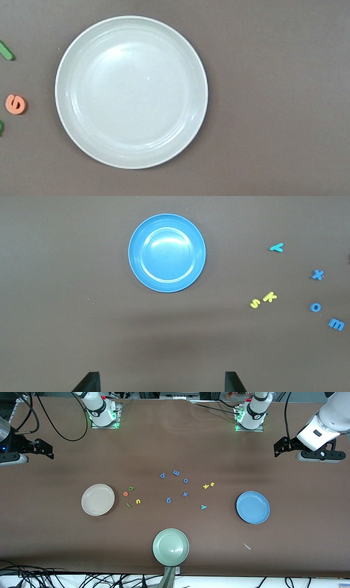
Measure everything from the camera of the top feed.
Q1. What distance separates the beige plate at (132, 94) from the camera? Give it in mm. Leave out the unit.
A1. 561

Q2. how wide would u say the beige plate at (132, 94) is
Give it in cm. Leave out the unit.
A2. 19.9

